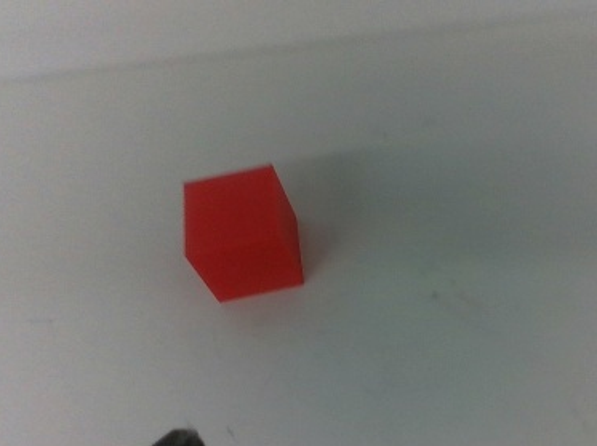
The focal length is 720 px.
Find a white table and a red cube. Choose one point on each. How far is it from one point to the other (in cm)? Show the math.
White table: pixel (552, 288), depth ≈ 38.8 cm
Red cube: pixel (242, 234), depth ≈ 36.7 cm
Offset across the image ≈ 16.4 cm
Depth offset = 38.8 − 36.7 = 2.1 cm
Distance = √(offset across the image² + depth offset²) = √(16.4² + 2.1²) = 16.5 cm
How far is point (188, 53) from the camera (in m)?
0.506
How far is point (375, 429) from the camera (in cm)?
36.4
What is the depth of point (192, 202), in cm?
38.2
